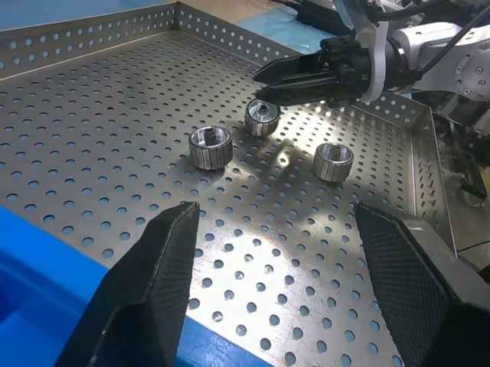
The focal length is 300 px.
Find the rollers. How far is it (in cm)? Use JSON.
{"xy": [210, 147], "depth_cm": 24.0}
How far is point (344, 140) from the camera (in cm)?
35.7
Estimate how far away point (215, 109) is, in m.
0.336
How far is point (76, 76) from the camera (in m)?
0.315
